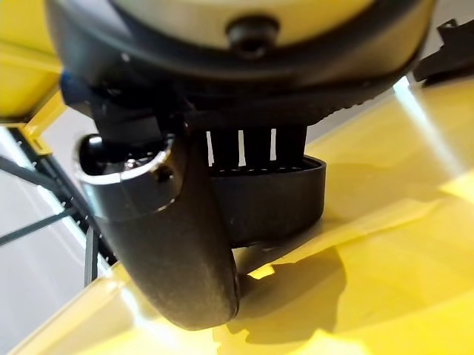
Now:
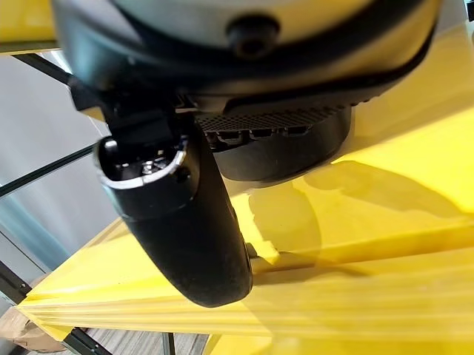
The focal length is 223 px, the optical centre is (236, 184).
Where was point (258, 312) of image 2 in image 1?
out of view
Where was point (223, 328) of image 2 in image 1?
out of view
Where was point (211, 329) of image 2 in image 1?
out of view
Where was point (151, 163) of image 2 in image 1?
moved
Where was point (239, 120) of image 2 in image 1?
on the gripper
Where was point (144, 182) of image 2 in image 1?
moved
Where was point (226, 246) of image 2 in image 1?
on the gripper
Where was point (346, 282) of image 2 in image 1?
out of view
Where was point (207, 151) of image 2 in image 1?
on the gripper
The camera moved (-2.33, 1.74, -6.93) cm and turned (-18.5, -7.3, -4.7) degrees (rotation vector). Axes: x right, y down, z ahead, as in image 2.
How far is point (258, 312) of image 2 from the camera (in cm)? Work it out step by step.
Same point in image 1: out of view, so can't triangulate
Estimated depth ≈ 12.0 cm
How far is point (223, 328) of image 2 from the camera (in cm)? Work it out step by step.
Same point in image 1: out of view, so can't triangulate
Estimated depth ≈ 14.0 cm
